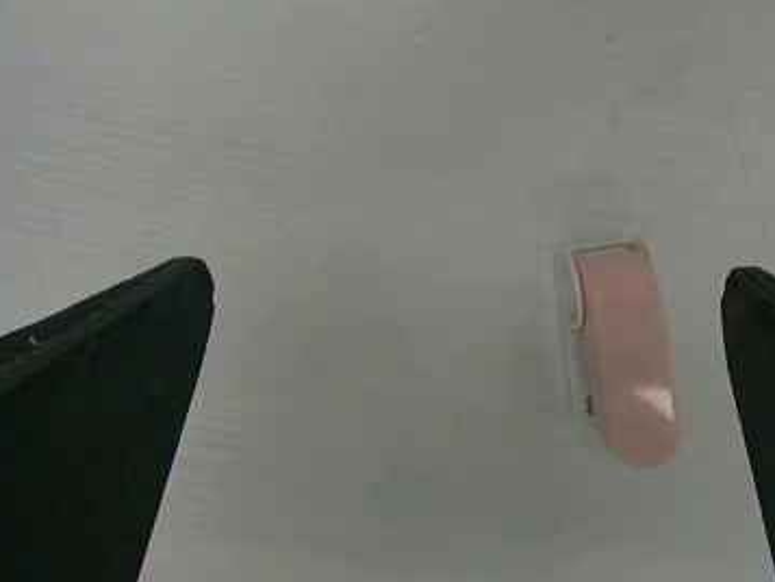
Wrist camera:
Question: What is the length of the pink eraser @ (619,294) at its widest or tallest, whichever is longer?
Answer: approx. 0.064 metres

Question: What would you say the width of the pink eraser @ (619,294) is?
Answer: approx. 0.024 metres

